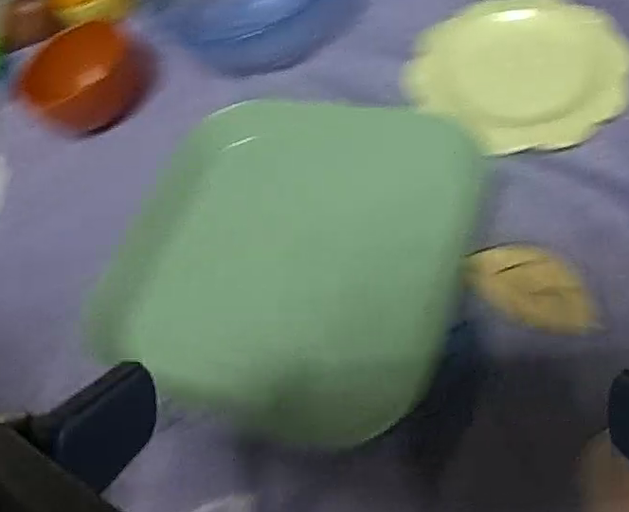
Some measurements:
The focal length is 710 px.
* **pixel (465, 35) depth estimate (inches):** 12.3
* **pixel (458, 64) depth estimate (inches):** 12.0
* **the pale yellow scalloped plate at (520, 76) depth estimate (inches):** 11.5
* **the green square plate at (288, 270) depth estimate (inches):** 10.8
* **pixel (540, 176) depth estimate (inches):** 10.4
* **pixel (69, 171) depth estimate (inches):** 13.6
